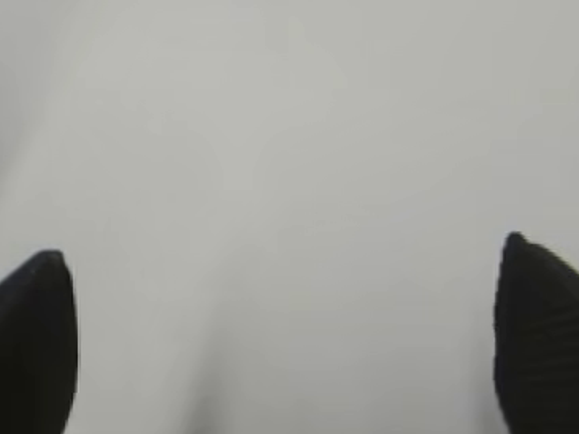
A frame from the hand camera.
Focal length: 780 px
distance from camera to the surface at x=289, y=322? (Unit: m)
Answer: 0.235 meters from the camera.
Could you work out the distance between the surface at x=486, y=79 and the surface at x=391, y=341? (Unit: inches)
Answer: ~5.3 inches
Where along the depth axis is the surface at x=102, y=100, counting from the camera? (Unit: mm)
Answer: Maybe 323 millimeters.
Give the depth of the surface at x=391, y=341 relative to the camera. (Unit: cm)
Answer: That's 22.7 centimeters.
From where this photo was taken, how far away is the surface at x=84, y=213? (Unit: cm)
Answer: 27.6 centimeters.
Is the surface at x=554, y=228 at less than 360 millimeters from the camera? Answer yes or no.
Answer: Yes.
